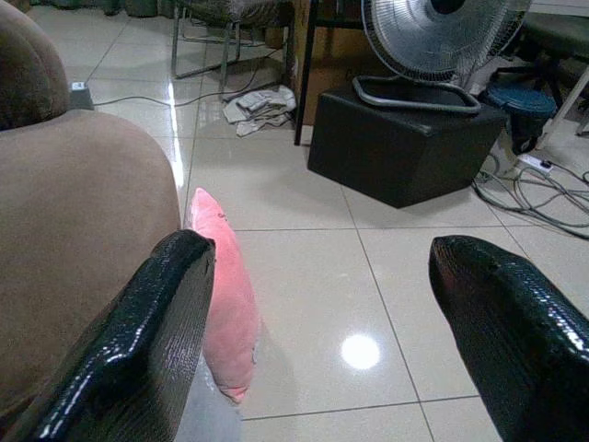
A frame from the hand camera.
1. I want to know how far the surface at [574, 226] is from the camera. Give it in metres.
Close to 1.258 metres.
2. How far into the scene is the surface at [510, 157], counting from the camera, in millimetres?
It's roughly 1376 millimetres from the lens.
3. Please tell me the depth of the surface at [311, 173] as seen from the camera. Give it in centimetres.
Maybe 134.2 centimetres.
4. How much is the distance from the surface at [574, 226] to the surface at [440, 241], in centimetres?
It comes to 146.6 centimetres.
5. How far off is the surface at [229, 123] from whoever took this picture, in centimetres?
Maybe 154.3 centimetres.
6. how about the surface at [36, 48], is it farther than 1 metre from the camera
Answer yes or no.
No.
